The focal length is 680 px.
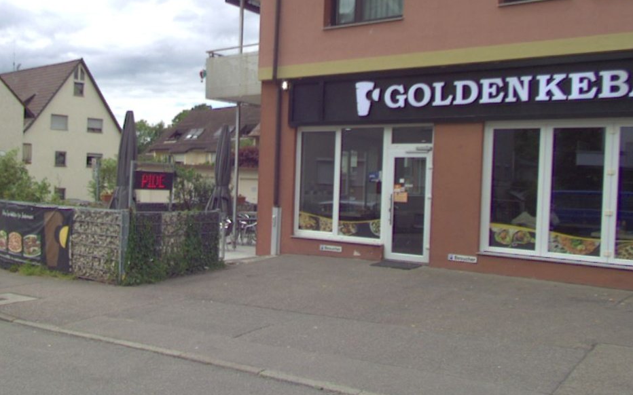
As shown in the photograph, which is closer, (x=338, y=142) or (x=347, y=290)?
(x=347, y=290)

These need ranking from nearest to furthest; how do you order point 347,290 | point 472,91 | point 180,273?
point 347,290
point 180,273
point 472,91

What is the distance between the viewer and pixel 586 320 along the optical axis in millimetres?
9234

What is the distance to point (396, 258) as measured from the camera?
1382 centimetres

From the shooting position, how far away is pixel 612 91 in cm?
1180

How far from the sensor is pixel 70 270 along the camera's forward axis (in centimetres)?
1173

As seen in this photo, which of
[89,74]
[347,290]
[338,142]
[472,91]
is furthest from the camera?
[89,74]

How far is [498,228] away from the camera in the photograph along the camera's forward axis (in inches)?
509

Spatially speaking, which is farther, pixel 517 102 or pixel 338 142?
pixel 338 142

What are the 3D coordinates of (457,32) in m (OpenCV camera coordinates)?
(2.48, -2.91, 12.97)

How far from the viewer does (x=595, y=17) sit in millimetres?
11851

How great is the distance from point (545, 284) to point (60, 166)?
4479cm

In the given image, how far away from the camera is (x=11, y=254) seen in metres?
12.9

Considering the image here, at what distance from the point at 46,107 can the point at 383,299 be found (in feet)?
142

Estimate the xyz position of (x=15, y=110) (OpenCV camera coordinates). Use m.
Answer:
(-16.16, -4.57, 34.32)

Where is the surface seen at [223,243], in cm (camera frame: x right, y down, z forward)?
(-187, 90, 1348)

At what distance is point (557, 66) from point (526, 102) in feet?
2.37

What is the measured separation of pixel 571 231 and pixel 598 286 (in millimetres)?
978

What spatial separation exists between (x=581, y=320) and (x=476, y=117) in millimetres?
4664

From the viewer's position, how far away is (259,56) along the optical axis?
597 inches

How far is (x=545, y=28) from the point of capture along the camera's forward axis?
12225 millimetres

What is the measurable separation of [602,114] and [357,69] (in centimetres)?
439

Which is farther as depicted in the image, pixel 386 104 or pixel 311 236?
pixel 311 236
